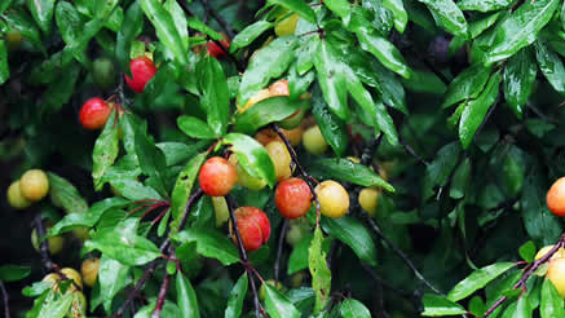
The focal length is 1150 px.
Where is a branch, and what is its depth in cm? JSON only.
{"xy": [255, 296], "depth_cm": 63.1}
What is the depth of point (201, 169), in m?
0.615
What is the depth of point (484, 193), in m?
0.887
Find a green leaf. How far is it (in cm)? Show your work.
Pixel: (319, 270)
Edge pixels: (316, 228), (318, 313)
Apparent span = sqrt((318 - 316)**2 + (313 - 228)**2) = 85 px
Physical span ~ 4.9 cm
Depth = focal length * physical span / apparent span = 1150 * 4.9 / 85 = 66.3 cm
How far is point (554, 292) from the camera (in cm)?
61.2
